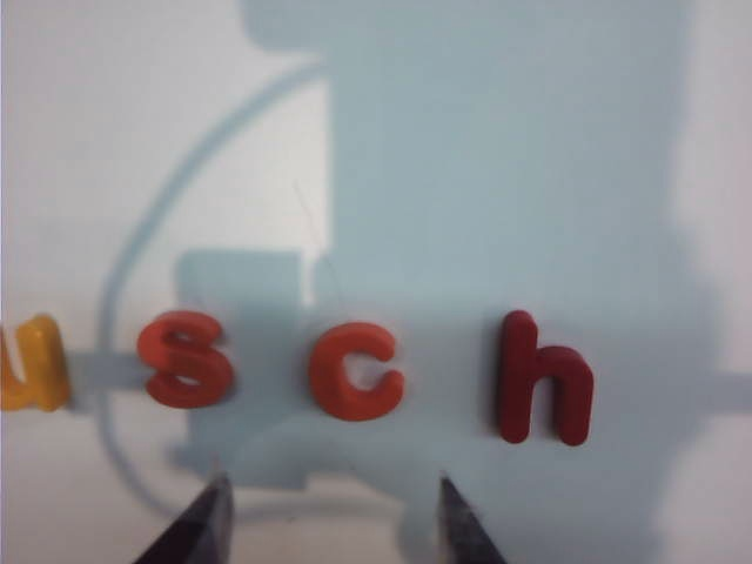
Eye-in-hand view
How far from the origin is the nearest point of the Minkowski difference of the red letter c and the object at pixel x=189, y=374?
1.9 centimeters.
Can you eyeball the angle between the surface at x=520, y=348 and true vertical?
81 degrees.
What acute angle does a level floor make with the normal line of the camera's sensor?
73 degrees.
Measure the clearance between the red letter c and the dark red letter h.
2.2 centimeters.
